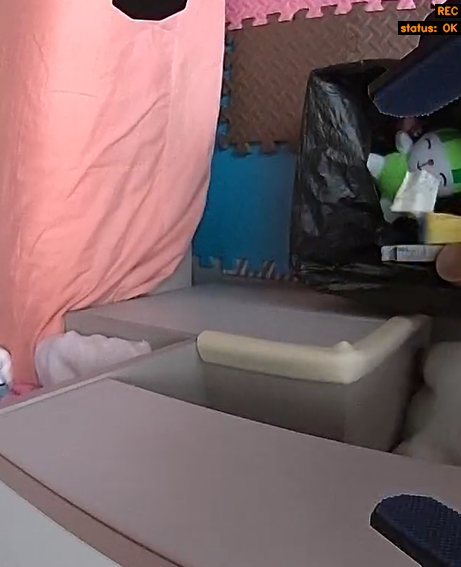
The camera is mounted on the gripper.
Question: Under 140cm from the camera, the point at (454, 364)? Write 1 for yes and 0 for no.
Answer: 1

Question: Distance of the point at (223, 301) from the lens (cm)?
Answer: 78.4cm.

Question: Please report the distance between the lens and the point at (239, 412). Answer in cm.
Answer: 52.4cm.

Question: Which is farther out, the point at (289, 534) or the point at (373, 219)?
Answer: The point at (373, 219).

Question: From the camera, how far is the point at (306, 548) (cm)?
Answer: 18.5cm.

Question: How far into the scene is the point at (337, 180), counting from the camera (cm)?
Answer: 64.6cm.

